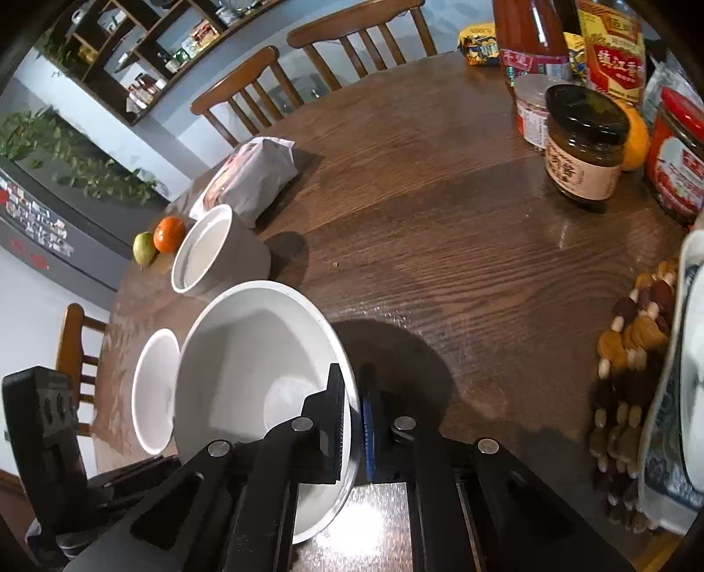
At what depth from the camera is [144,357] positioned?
21.7 cm

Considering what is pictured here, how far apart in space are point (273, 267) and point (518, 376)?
210 millimetres

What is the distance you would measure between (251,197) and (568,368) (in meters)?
0.297

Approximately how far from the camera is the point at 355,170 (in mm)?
242

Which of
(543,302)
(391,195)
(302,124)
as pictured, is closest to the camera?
(543,302)

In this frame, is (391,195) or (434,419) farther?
(391,195)

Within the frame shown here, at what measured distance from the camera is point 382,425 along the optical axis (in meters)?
0.081

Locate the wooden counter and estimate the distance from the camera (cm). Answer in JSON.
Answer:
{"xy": [440, 198], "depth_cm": 18.5}

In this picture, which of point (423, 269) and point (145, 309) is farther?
point (145, 309)

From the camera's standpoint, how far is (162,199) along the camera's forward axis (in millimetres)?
1208

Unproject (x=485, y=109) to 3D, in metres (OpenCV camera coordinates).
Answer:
(0.140, -0.197, 0.202)

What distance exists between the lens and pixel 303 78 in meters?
0.904

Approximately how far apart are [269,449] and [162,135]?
158.7 cm

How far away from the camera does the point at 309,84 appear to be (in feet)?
3.073

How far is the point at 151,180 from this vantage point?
3.521ft

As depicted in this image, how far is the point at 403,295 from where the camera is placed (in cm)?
16.9

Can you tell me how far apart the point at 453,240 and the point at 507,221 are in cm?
4.1

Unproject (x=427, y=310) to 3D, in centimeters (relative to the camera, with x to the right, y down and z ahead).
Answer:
(4.7, 0.6, 15.8)
